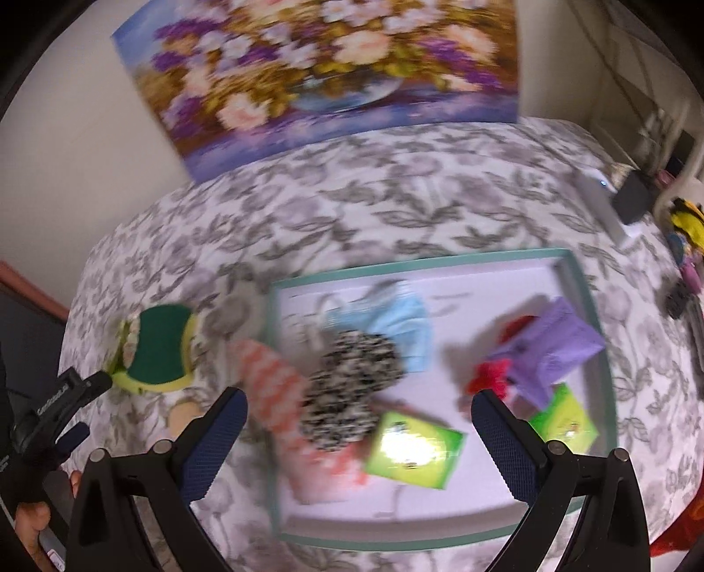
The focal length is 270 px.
Prompt: How far away does point (479, 335) sit from the point where this was shot (centimetres)? Roughly is fine. Use a full sentence.
Response: The scene depth at point (479, 335) is 21 centimeters.

Prompt: How far away does point (228, 248) sit from the point where this was shot (centimetres)? Roughly is fine. Use a full sentence.
Response: The scene depth at point (228, 248) is 30 centimeters.

Prompt: How far away does point (397, 187) sit from the point where this was shot (centimetres)? Roughly is fine. Use a full sentence.
Response: The scene depth at point (397, 187) is 29 centimeters.

